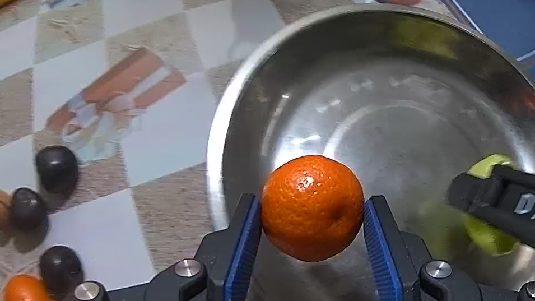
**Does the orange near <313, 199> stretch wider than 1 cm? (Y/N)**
Y

